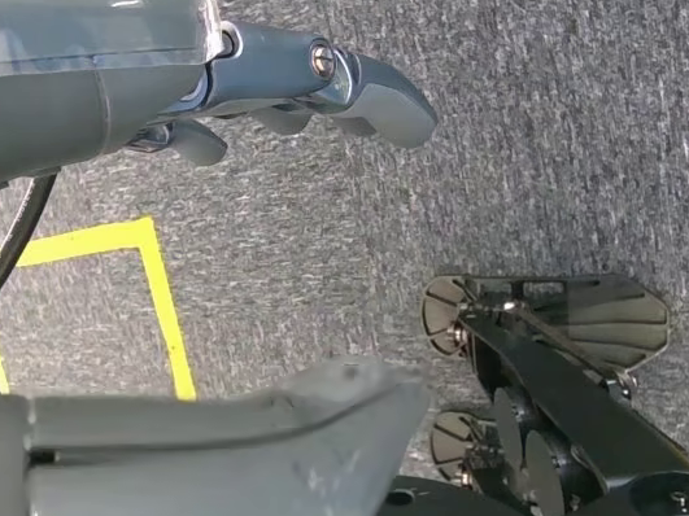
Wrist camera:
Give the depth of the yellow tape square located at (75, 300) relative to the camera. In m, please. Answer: Relative to the camera, the yellow tape square located at (75, 300) sits at a depth of 0.983 m.
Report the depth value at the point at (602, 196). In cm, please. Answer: The range from the camera to the point at (602, 196) is 56.5 cm.
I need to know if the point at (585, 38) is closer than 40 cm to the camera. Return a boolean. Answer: False
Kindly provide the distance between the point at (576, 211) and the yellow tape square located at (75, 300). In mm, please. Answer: In the real scene, the point at (576, 211) and the yellow tape square located at (75, 300) are separated by 837 mm, point to point.
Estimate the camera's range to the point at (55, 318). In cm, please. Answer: Looking through the camera, the point at (55, 318) is about 103.1 cm away.
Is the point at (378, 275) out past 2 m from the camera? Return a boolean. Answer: False
